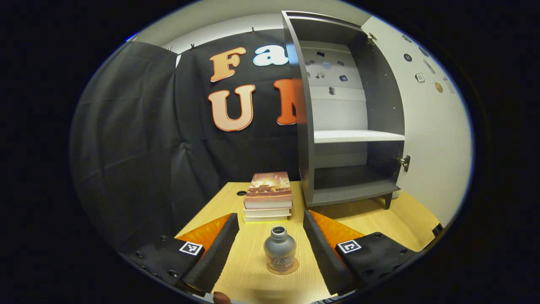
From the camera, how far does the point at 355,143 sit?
0.56 m

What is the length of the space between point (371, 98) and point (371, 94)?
25mm

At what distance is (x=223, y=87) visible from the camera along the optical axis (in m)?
0.77

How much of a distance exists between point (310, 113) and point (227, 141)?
679 mm

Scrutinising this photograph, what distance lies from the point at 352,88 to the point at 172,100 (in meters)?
1.17

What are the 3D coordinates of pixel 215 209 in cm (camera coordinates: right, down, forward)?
(-24.9, 29.9, 54.9)

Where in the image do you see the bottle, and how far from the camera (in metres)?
[280,250], 0.182 metres

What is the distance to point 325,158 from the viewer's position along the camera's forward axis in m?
0.60

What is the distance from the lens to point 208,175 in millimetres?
985

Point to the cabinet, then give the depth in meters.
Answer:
(350,126), 0.570 meters

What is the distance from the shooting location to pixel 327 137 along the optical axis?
32.4cm

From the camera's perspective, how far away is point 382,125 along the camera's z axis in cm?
41.9

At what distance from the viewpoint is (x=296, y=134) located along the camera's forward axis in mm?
758

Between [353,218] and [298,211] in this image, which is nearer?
[353,218]

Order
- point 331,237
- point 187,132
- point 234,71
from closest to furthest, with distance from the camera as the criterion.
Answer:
point 331,237
point 234,71
point 187,132

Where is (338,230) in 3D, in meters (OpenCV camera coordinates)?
(0.061, 0.077, 0.088)

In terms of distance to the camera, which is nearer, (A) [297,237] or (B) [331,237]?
(B) [331,237]

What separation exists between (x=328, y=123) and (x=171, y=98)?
3.494 ft

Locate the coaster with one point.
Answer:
[292, 269]

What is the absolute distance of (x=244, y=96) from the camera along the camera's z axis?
766 millimetres
